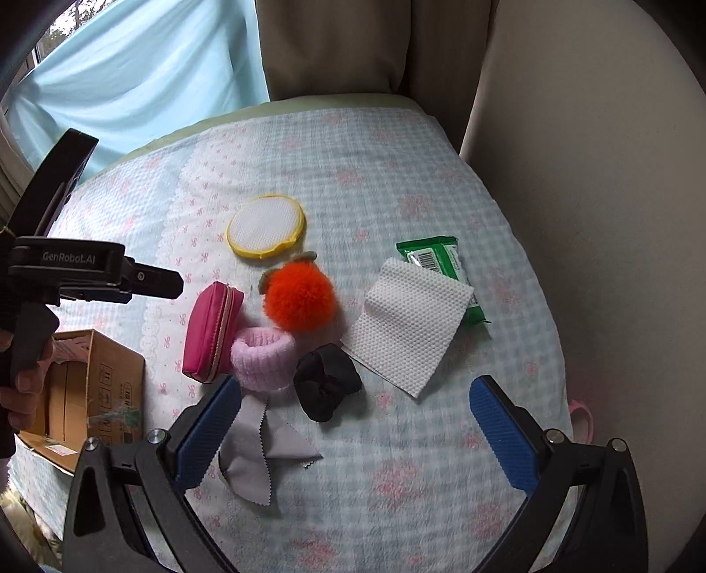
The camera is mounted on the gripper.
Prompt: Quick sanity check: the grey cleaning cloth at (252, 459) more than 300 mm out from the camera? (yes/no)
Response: no

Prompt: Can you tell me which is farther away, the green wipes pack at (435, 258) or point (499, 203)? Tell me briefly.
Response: Point (499, 203).

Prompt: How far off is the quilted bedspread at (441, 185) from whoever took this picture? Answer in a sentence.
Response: I'd estimate 374 mm.

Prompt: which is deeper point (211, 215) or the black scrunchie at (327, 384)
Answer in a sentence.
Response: Point (211, 215) is farther.

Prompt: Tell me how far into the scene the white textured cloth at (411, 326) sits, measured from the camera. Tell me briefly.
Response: Looks like 255 mm.

